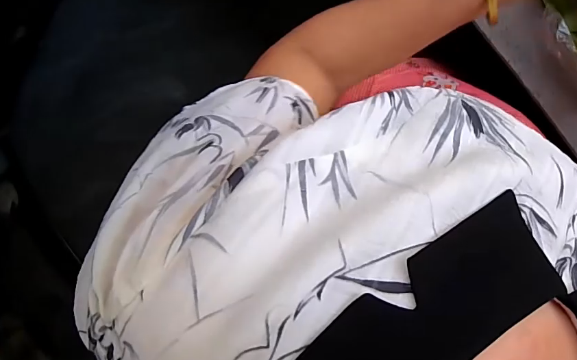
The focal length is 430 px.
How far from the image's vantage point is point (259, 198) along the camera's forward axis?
17.8cm

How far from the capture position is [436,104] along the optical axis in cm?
22.9

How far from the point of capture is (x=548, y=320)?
0.535ft

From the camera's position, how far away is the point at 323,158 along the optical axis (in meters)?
0.20

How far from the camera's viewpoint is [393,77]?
17.28 inches

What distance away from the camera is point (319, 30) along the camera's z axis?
0.31 metres

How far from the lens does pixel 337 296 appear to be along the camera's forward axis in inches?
6.25

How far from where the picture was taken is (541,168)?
20.4 cm

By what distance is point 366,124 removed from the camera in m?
0.22

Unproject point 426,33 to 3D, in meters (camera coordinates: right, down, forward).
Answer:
(0.103, -0.115, 0.303)
